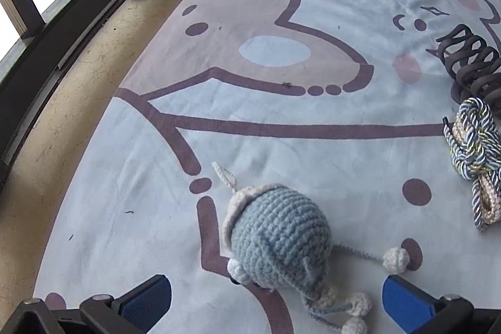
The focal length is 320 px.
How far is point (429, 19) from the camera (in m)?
0.295
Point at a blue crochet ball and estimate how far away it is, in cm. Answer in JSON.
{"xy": [281, 239], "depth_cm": 14.2}
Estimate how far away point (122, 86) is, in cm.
27.7
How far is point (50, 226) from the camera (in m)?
0.262
